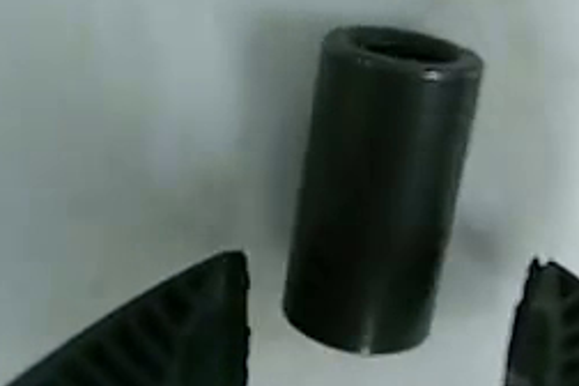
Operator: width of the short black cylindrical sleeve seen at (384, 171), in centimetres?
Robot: Probably around 1.7 centimetres.
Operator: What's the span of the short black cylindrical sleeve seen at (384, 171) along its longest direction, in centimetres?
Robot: That's around 3.6 centimetres.
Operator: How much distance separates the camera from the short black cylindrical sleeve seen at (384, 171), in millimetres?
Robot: The depth is 108 millimetres.
